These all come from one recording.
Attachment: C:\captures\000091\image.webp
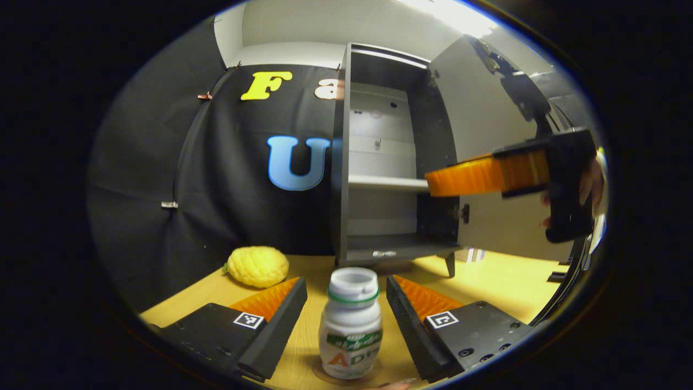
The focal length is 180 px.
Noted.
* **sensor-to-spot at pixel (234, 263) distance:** 40.6cm
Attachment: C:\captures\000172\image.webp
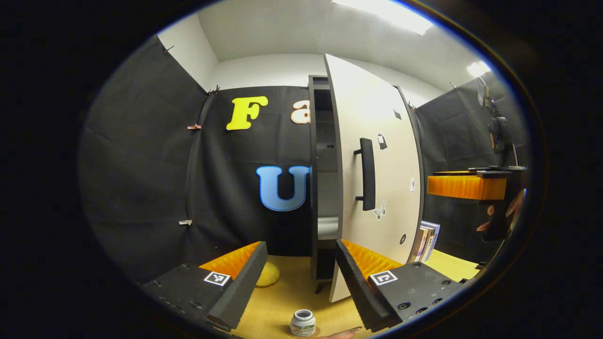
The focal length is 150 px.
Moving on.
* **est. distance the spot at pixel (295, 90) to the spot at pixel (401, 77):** 132.3cm
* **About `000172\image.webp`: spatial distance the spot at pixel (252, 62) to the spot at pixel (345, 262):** 184.4cm
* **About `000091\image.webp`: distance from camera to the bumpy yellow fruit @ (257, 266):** 39.4cm
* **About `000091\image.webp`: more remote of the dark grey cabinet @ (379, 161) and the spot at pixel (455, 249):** The dark grey cabinet @ (379, 161)
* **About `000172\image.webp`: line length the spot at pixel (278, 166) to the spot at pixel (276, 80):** 90.5cm
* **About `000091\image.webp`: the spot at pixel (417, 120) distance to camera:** 70.2cm
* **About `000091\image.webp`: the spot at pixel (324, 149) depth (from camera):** 83.4cm
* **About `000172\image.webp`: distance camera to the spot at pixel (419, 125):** 109.9cm
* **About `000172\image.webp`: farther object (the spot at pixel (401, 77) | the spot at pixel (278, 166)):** The spot at pixel (401, 77)
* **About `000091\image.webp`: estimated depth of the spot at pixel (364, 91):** 73.6cm
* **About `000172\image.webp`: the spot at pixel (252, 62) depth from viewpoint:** 114.8cm
